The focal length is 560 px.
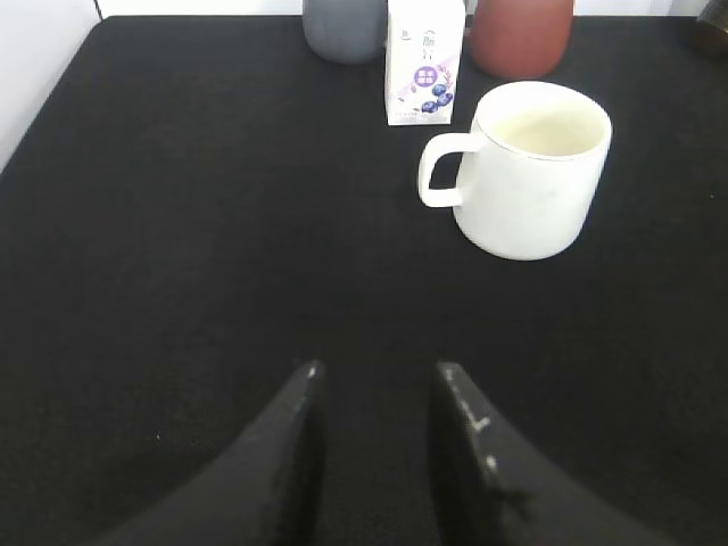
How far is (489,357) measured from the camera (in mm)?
323

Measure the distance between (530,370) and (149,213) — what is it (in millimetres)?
276

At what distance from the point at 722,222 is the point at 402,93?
0.255m

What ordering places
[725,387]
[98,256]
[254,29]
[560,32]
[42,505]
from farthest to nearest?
[254,29] > [560,32] > [98,256] > [725,387] > [42,505]

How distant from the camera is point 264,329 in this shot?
1.096ft

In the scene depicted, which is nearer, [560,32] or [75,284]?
[75,284]

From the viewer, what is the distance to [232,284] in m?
0.357

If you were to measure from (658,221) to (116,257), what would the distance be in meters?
0.375

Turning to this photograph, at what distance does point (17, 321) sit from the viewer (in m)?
0.336

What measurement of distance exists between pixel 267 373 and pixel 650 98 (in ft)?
1.381

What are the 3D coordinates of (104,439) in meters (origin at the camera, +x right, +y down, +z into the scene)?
(-0.133, 0.095, 0.288)

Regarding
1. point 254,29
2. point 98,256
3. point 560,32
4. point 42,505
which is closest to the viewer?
point 42,505

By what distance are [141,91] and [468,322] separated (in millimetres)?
360

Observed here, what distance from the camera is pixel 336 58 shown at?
1.740ft

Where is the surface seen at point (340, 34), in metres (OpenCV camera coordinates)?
(-0.021, -0.200, 0.513)

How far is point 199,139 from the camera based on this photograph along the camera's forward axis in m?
0.457

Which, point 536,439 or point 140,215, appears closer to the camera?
point 536,439

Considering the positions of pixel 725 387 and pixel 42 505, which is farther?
pixel 725 387

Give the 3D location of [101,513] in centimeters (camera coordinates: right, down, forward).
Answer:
(-12.3, 12.1, 26.4)

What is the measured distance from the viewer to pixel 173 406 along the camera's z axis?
301 mm

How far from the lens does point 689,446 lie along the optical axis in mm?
290

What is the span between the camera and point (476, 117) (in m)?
0.340

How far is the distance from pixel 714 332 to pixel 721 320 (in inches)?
0.49
